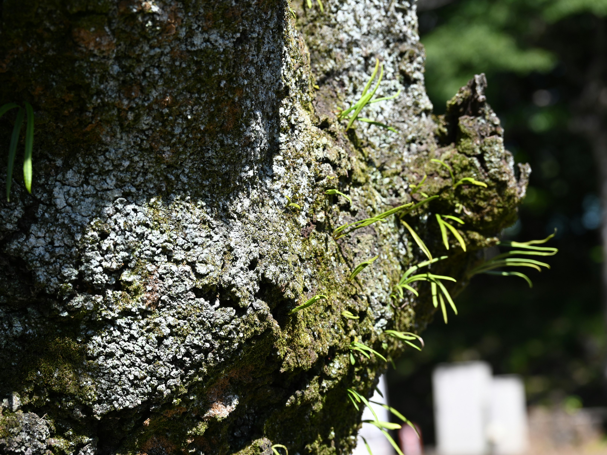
Guess how far the point at (x=201, y=314) is from the lens.
0.527m
If I'm looking through this camera, how far away is the green needle-like leaf at (x=14, y=151)?
0.467m
What is the Euclidean distance between the point at (x=207, y=359) and the green needle-like leaf at (x=14, y=151)?
0.198m
